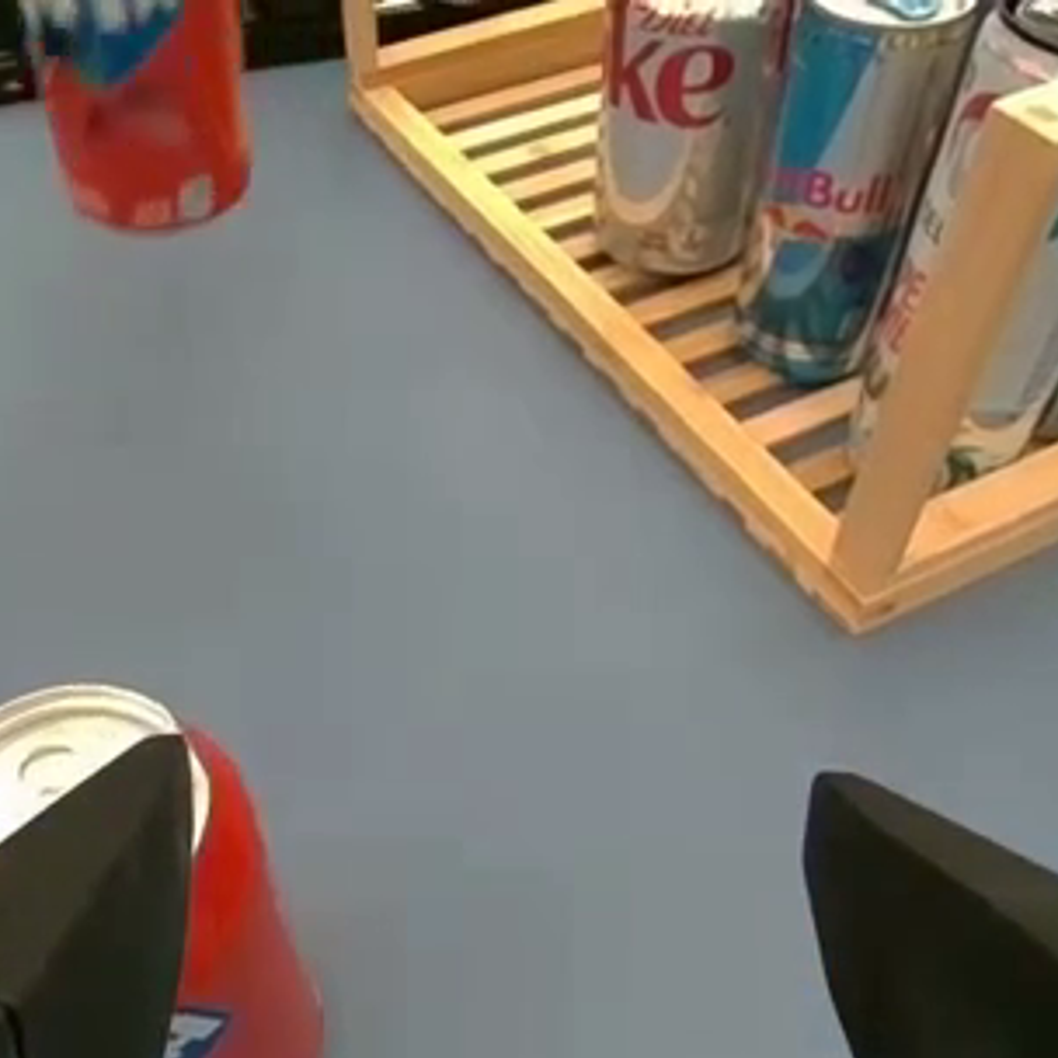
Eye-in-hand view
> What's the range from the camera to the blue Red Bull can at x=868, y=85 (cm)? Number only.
34.4
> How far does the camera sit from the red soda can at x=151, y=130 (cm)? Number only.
34.8
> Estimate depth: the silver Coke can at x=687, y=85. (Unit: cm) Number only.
41.0
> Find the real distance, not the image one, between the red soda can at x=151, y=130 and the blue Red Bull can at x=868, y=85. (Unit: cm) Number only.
21.9
